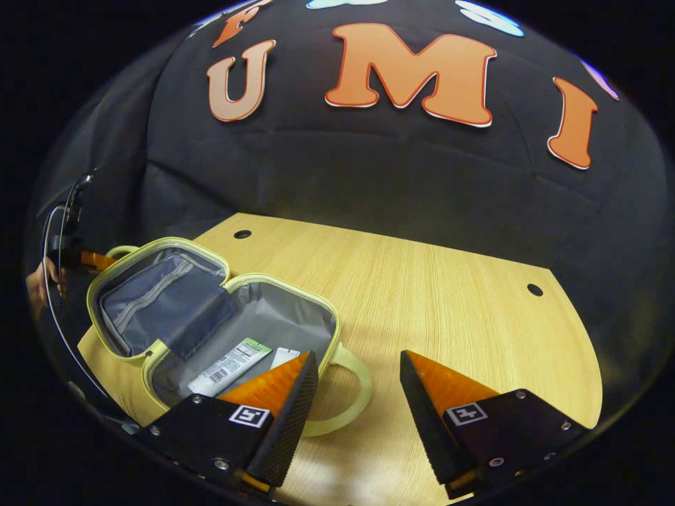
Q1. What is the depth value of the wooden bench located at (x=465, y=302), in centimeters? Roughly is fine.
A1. 42 centimeters

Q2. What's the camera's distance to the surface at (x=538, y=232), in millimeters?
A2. 439 millimeters

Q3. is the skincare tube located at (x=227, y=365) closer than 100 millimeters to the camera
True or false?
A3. False

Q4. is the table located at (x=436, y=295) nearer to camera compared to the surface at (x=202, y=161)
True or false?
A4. True

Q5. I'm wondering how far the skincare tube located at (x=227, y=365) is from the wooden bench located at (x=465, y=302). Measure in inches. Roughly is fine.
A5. 19 inches

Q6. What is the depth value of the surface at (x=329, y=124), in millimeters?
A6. 456 millimeters

